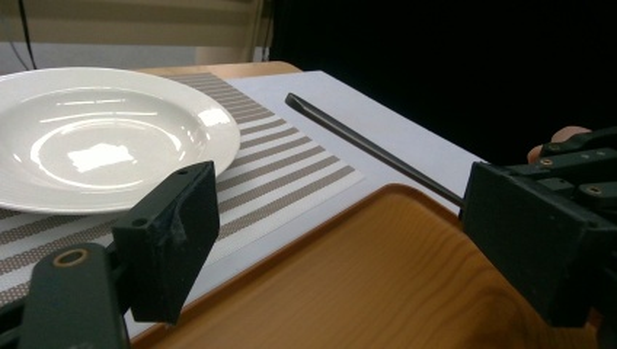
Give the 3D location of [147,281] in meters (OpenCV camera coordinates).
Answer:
(-0.034, 0.023, 0.066)

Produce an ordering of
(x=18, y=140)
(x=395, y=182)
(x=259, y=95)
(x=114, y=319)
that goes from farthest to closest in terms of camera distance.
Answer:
(x=259, y=95)
(x=395, y=182)
(x=18, y=140)
(x=114, y=319)

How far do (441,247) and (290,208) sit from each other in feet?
0.47

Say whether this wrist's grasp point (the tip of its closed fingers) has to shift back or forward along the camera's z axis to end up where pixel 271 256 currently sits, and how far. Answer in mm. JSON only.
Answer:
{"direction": "forward", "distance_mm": 105}

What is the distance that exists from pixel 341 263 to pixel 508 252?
0.547 ft

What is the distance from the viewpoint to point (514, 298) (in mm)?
259

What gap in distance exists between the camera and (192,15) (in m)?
1.53

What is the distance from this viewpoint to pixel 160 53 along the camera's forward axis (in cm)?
221.7

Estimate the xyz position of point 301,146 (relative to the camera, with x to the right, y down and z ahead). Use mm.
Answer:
(-6, -33, 376)

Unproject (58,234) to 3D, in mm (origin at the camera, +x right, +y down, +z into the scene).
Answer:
(-162, 40, 204)

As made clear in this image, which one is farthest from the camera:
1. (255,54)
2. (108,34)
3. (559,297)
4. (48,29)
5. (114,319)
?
(255,54)

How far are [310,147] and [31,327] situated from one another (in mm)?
342

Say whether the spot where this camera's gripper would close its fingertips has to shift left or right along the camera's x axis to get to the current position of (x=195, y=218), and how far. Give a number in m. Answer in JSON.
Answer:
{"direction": "left", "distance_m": 0.041}

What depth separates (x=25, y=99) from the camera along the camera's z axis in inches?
10.33

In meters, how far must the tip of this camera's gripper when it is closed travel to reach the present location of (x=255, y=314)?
0.12

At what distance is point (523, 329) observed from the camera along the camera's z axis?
0.773 ft

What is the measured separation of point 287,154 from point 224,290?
0.19m

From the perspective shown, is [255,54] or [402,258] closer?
[402,258]

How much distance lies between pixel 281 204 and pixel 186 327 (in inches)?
5.19

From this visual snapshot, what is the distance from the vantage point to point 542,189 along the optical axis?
0.08 metres

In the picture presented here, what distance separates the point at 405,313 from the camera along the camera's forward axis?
22.1cm

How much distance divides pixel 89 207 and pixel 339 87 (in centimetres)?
47.7

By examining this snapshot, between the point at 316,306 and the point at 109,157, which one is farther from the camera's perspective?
the point at 109,157

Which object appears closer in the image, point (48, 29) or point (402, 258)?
point (402, 258)

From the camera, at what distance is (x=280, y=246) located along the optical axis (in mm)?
245

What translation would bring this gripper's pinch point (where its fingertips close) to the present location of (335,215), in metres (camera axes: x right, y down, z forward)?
(0.013, 0.029, 0.156)

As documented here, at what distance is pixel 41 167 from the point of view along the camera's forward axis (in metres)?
0.23
